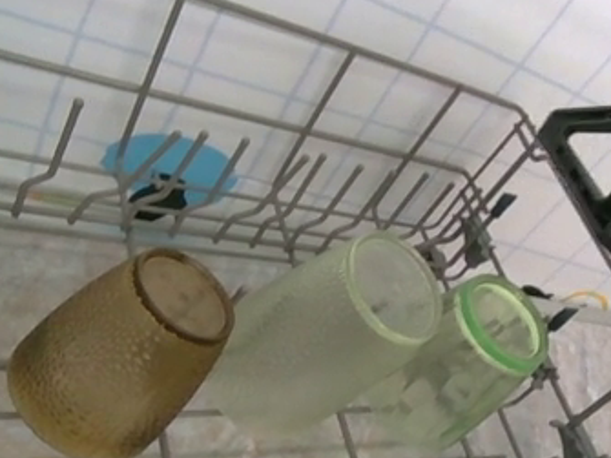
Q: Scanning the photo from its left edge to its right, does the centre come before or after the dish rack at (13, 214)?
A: After.
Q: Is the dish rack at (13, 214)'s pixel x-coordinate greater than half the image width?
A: No.
